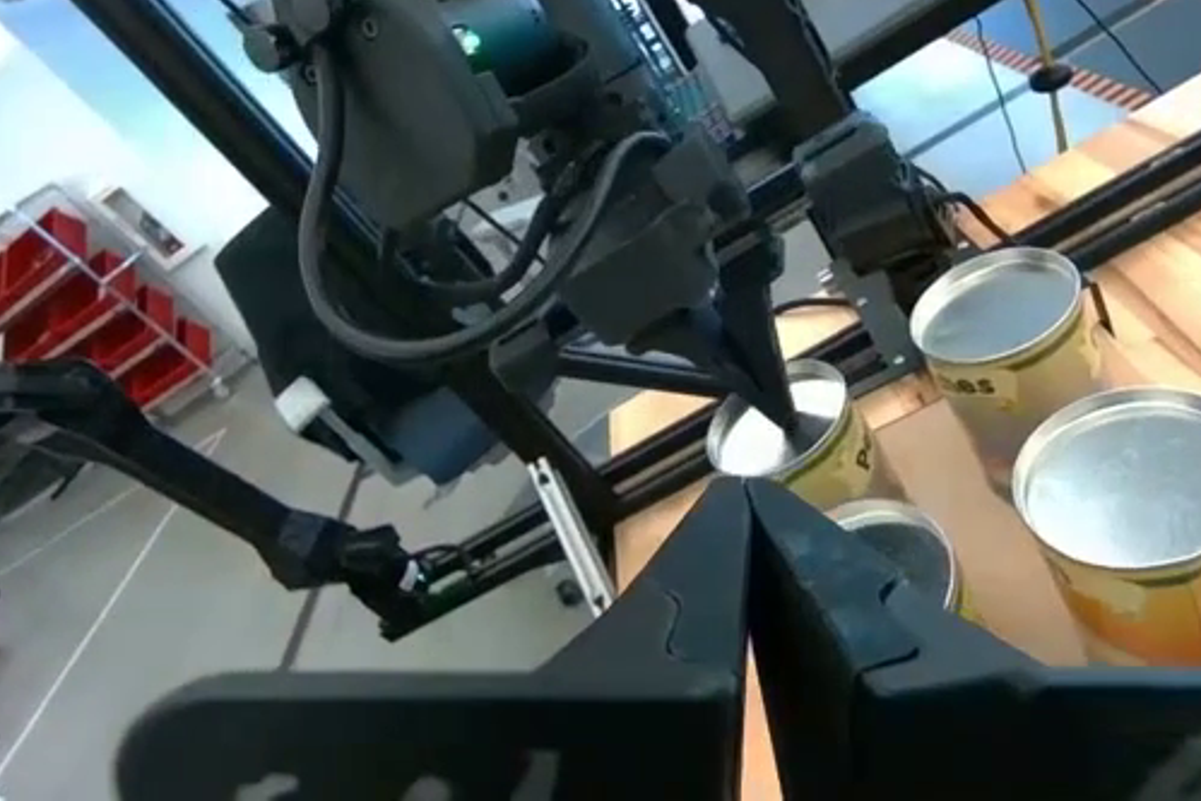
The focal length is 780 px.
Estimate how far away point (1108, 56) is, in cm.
250.2
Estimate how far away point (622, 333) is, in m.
0.278
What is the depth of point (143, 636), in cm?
334.4
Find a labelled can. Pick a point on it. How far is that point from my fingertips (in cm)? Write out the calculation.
Where the fingertips would meet: pixel (755, 506), depth ≈ 10.9 cm
Labelled can: pixel (1002, 328), depth ≈ 31.6 cm
Ahead = object depth - fingertip depth = 31.6 - 10.9 = 20.7 cm
Right of the fingertips ≈ 12.0 cm
Down from the fingertips ≈ -3.7 cm
Straight-line distance = √(ahead² + right² + down²) = √(20.7² + 12.0² + (-3.7)²) = 24.2 cm
